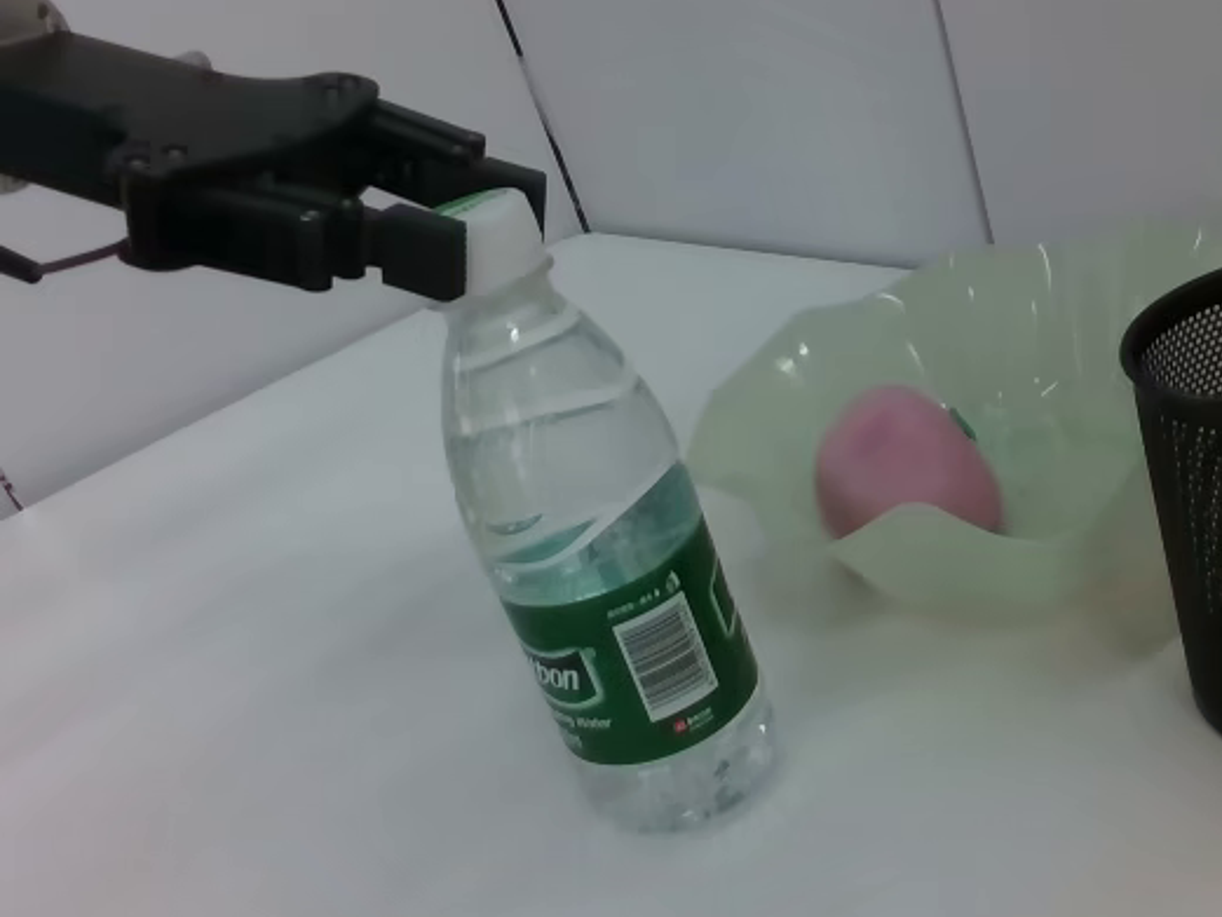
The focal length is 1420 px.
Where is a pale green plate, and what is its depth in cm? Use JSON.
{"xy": [1009, 336], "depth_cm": 55.3}
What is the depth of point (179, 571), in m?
0.676
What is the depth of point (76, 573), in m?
0.711
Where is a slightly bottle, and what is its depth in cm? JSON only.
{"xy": [575, 496], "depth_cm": 35.0}
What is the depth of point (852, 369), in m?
0.545
